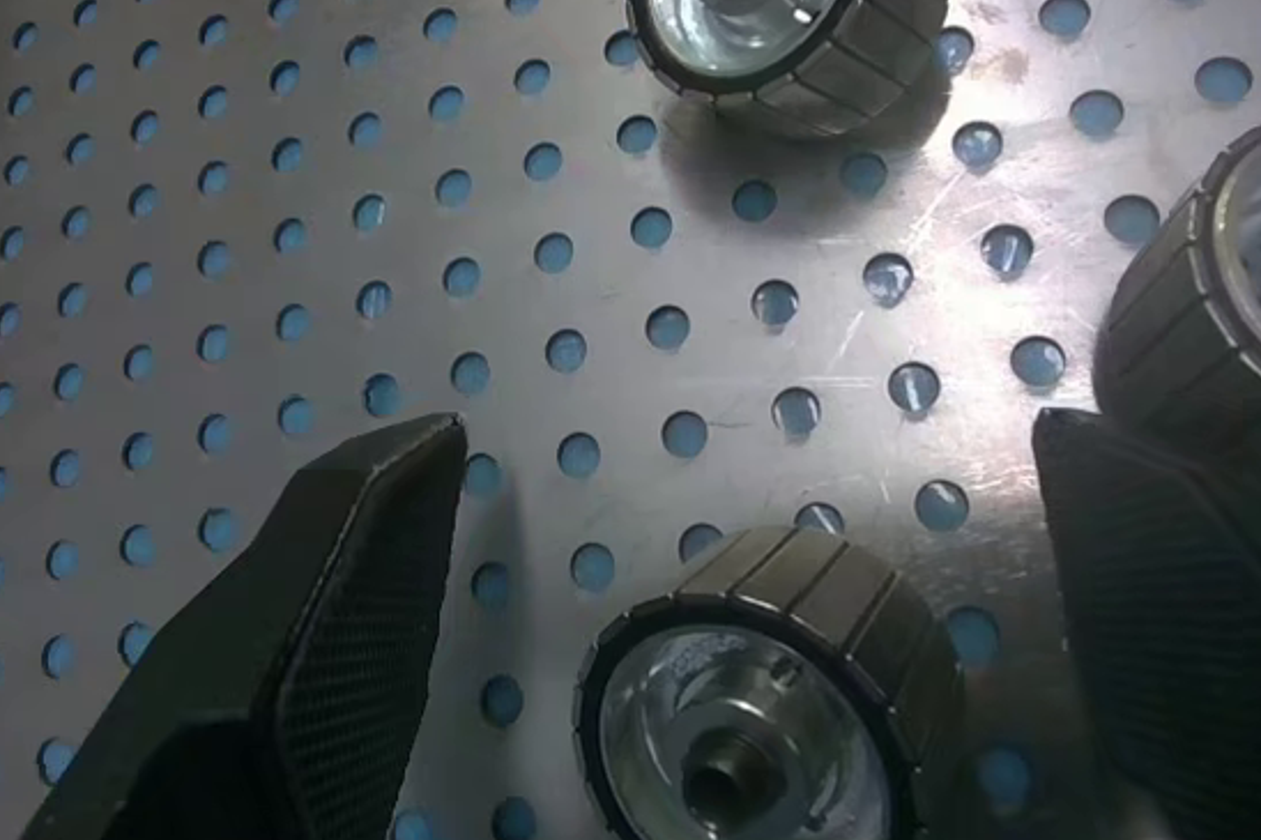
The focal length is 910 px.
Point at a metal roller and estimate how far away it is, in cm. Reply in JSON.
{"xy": [769, 709], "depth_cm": 8.7}
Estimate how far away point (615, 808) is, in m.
0.098
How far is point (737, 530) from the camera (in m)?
0.117
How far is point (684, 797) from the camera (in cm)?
9.0
